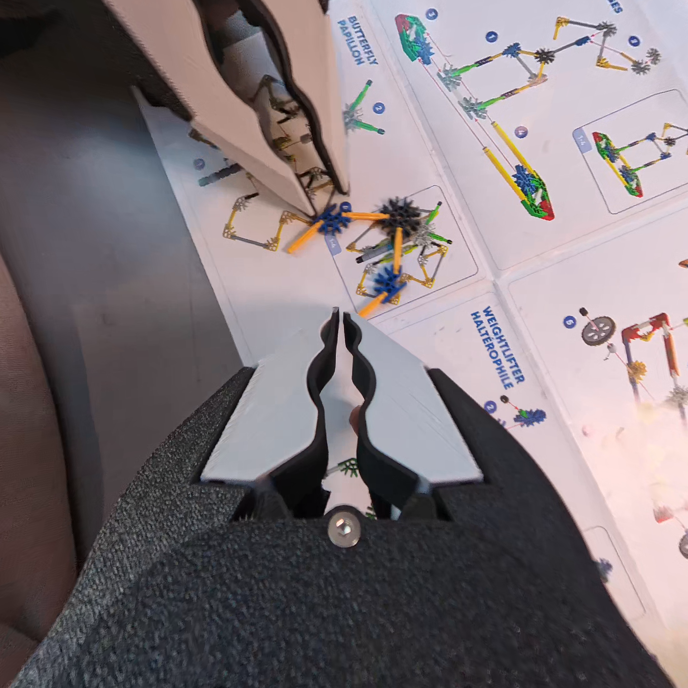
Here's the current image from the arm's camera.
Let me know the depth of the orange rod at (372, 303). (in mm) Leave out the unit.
155
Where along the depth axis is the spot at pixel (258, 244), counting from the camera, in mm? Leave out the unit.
162
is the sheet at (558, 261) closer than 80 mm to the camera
No
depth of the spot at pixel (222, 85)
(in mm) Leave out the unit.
113
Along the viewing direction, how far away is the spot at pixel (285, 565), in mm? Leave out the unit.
47
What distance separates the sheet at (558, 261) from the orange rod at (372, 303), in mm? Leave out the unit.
103
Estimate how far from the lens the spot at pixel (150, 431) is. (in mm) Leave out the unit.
157
